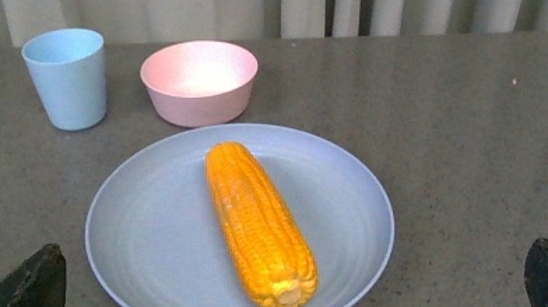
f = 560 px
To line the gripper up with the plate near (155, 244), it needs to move 7.7cm to the left.
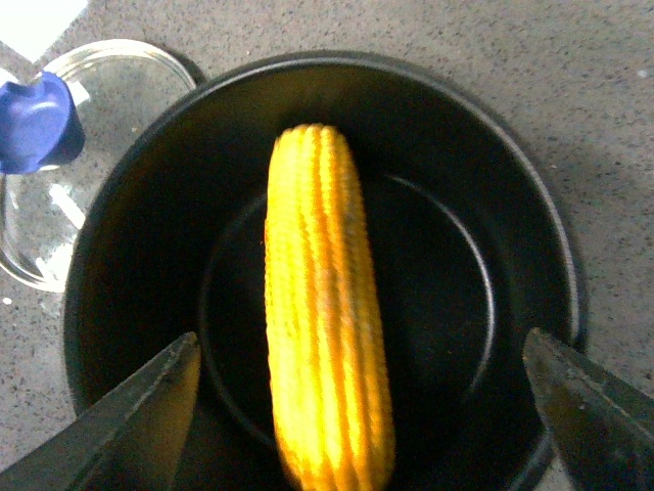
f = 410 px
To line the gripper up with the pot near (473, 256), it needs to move 6.0cm to the right.
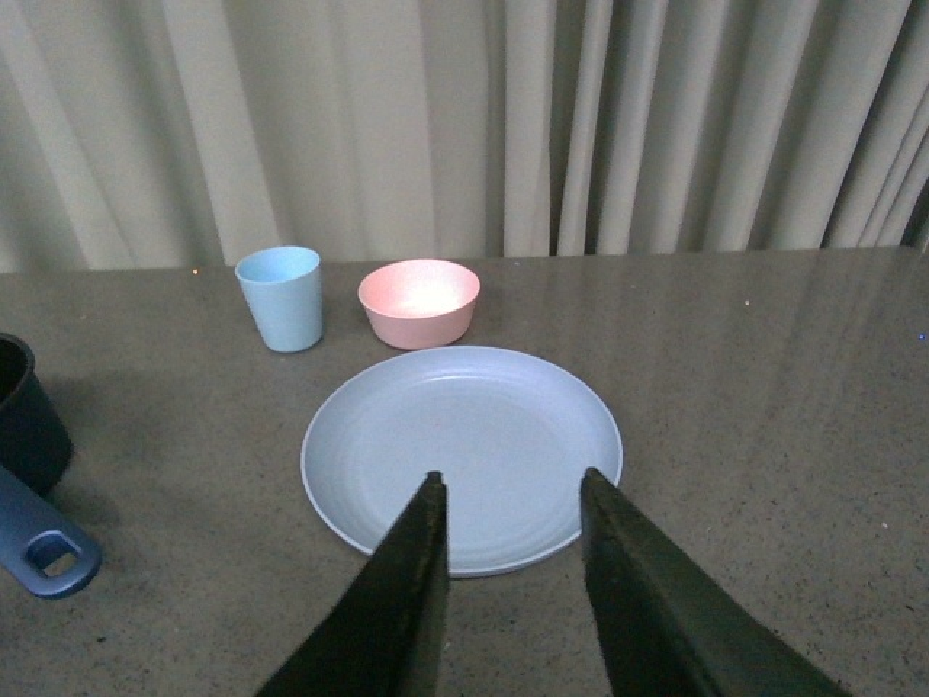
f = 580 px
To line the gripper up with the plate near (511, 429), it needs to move 2.7cm to the right.
